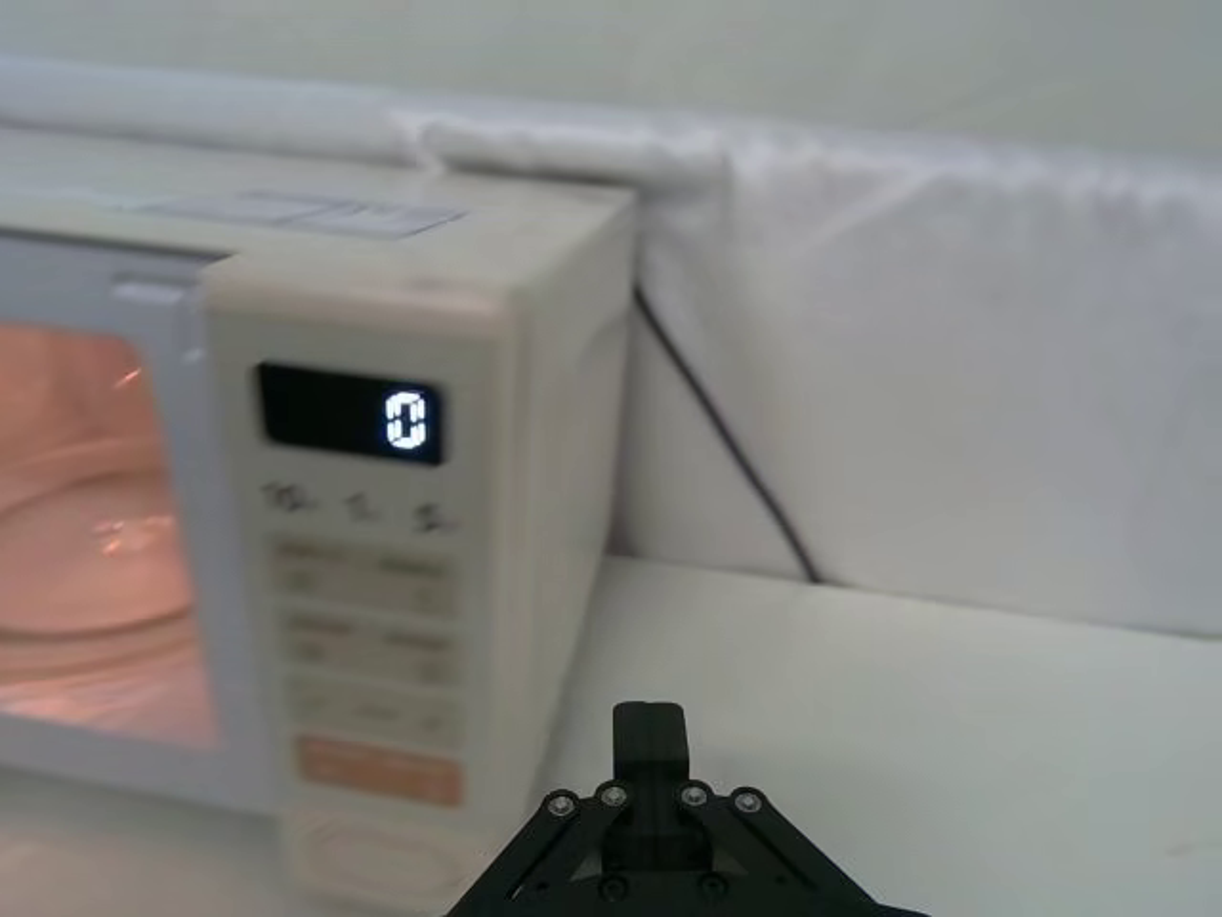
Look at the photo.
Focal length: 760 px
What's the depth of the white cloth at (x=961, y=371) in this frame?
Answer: 45.6 cm
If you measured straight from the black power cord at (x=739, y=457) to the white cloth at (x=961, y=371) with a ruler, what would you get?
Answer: 14.7 cm
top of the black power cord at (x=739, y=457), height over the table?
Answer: 13.9 cm
